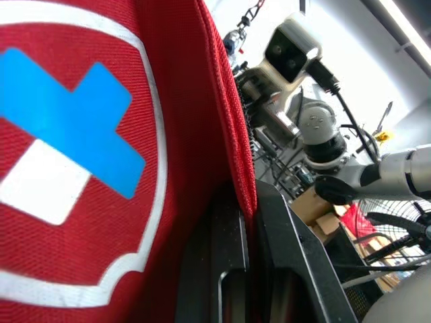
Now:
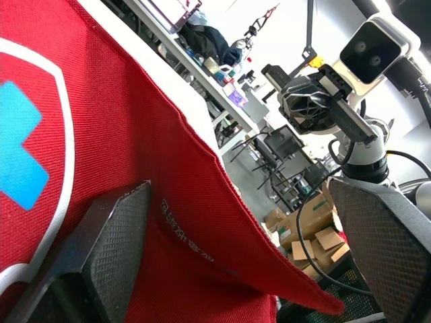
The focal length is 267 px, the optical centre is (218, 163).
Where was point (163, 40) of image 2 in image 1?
hidden
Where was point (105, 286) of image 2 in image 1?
on the gripper
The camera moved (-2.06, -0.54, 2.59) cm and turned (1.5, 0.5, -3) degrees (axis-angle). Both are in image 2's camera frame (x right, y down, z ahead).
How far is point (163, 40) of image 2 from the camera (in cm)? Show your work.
In image 1: hidden, so can't triangulate
Estimated depth ≈ 103.9 cm
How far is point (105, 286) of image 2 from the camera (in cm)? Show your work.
In image 1: it moves with the camera, so can't triangulate
Estimated depth ≈ 6.1 cm
